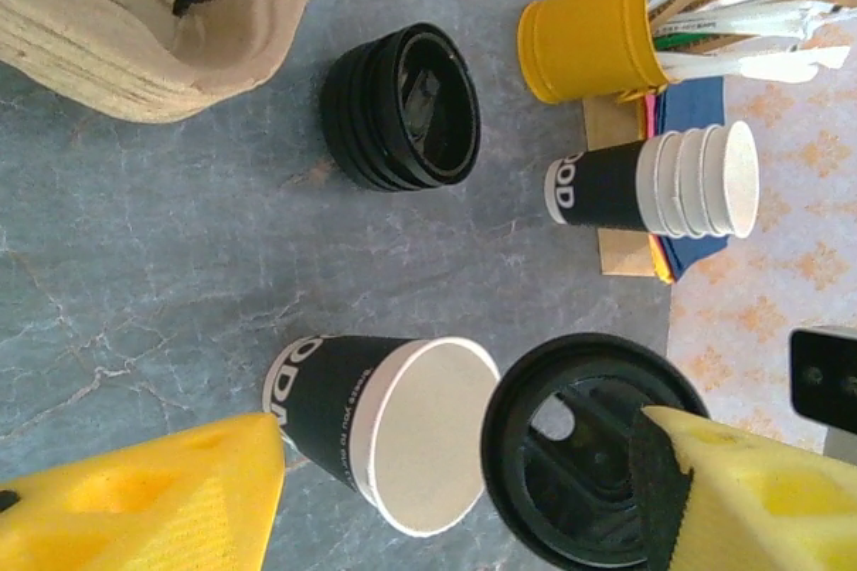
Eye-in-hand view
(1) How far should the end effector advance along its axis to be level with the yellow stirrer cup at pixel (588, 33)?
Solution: ~39.0 centimetres.
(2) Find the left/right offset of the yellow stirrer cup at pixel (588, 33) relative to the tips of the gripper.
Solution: Right by 10.4 centimetres.
